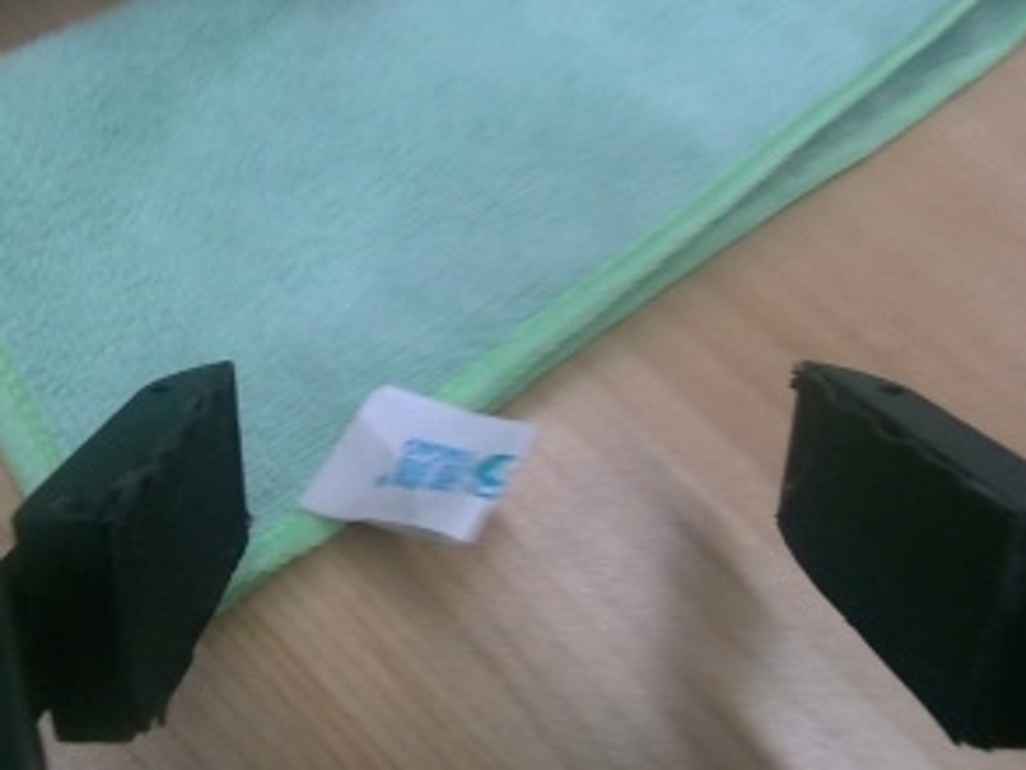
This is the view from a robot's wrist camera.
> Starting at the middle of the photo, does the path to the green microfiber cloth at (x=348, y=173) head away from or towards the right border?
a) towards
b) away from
b)
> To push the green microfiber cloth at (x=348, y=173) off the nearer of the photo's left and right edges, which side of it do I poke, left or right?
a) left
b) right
b)
